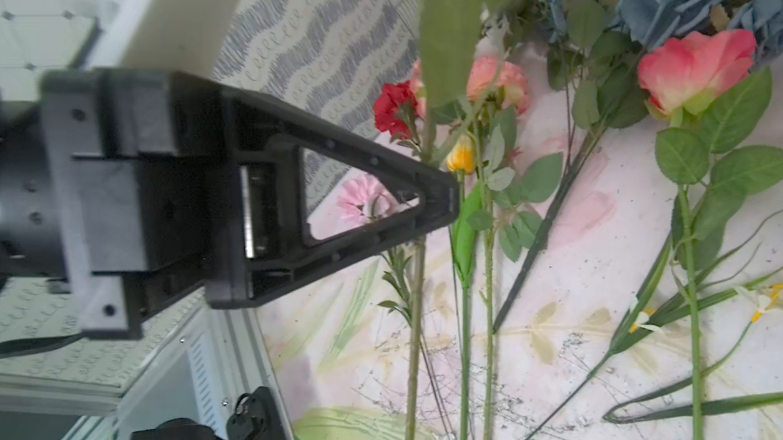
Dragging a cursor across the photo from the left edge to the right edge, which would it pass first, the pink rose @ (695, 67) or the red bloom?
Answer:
the red bloom
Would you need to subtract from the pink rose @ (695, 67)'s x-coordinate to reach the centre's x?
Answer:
yes
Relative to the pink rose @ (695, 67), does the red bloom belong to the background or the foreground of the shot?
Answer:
the background
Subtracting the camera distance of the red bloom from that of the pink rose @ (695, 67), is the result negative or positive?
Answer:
negative
